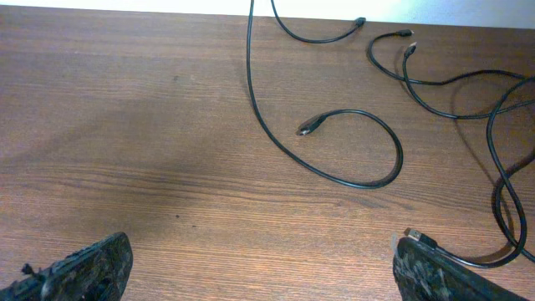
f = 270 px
* **the small plug seen at (309, 125) offset from gripper (L/R):** 6.5 cm right
* **fingertip plane to the small plug seen at (309, 125):** 31.8 cm
